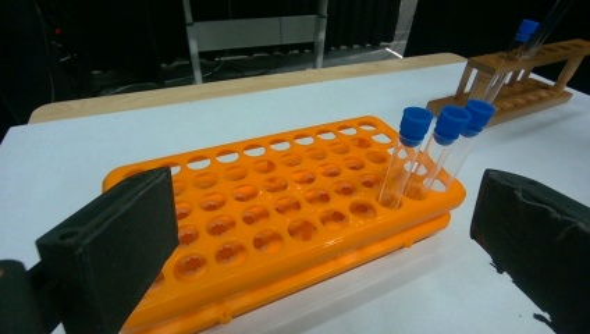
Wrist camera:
1. To reach the orange rack at 285,223, which way would the test tube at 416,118 need to slide across the image, right or left?
Left
2. Against the orange rack at 285,223, is the test tube down or up in the picture?
Up
